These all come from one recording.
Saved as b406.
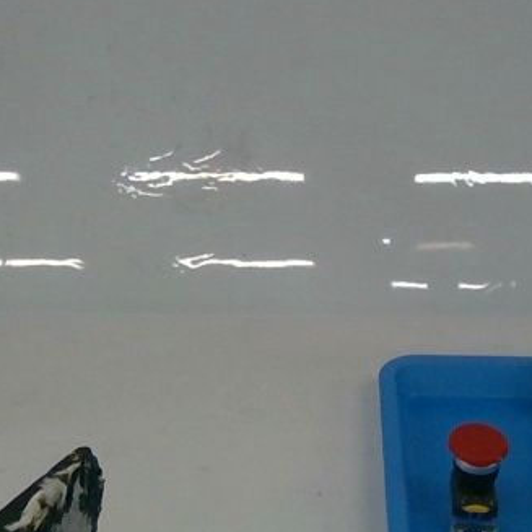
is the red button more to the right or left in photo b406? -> right
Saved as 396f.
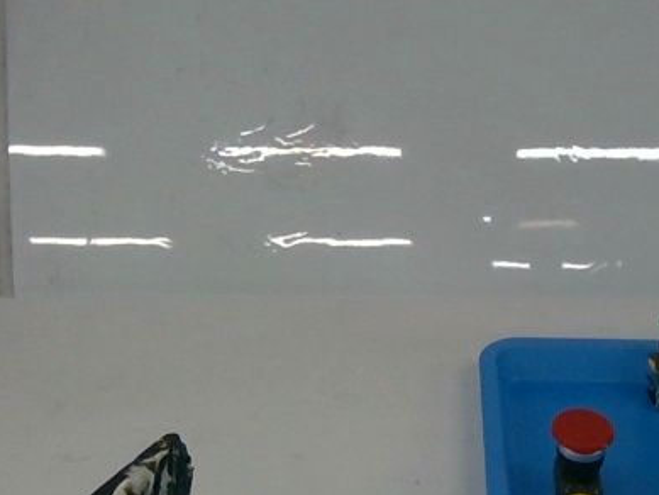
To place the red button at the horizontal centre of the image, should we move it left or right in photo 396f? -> left
